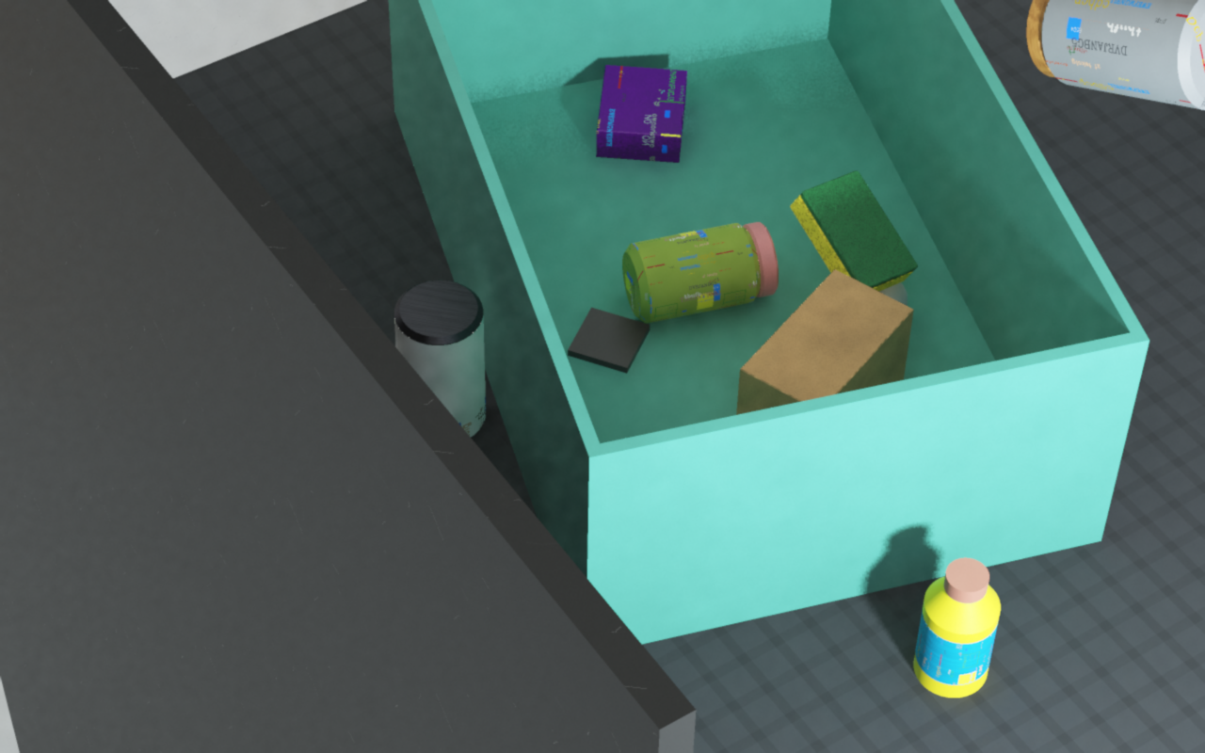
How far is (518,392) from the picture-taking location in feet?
6.602

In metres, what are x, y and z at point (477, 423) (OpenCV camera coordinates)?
(-0.095, 0.036, 2.084)

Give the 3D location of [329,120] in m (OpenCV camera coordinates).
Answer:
(-0.233, -0.219, 2.331)

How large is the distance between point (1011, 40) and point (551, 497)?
2.349ft

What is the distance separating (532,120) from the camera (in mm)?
2331

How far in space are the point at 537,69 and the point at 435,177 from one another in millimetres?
195

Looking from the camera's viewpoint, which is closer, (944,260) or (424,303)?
(424,303)

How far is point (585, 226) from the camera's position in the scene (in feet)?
7.366

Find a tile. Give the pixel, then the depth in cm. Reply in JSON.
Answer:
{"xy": [608, 340], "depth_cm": 215.1}

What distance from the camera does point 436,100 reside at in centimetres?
211.1

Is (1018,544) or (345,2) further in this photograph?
(345,2)

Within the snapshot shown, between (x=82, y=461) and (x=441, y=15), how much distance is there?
50.2 cm

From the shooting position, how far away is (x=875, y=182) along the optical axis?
228.6 cm

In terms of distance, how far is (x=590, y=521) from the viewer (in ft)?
6.044

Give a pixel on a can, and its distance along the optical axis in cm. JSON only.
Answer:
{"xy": [445, 345], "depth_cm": 199.9}

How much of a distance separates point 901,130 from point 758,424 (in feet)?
1.723

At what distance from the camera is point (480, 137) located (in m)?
1.997

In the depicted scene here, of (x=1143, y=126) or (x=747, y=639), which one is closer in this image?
(x=747, y=639)

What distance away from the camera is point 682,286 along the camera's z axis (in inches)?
83.96
